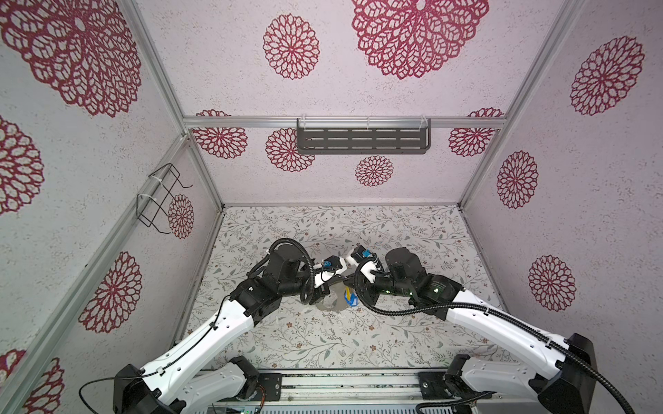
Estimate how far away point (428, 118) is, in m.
0.928
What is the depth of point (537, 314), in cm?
84.9
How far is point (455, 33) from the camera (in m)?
0.757
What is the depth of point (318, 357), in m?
0.813
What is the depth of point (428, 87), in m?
0.875
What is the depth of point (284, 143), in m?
1.038
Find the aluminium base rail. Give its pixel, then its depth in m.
(357, 387), 0.769 m
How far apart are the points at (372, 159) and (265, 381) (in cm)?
90.5
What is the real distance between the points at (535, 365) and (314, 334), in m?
0.591
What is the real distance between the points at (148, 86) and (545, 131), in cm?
124.1
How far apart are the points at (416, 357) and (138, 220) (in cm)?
91.0
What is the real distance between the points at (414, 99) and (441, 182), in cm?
43.2
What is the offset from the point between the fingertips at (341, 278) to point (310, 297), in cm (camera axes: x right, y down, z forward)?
-8.1, 3.7, -5.8
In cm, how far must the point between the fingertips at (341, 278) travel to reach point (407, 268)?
21.2
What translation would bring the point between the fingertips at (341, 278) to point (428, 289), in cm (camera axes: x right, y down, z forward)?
17.6, -0.6, -16.2
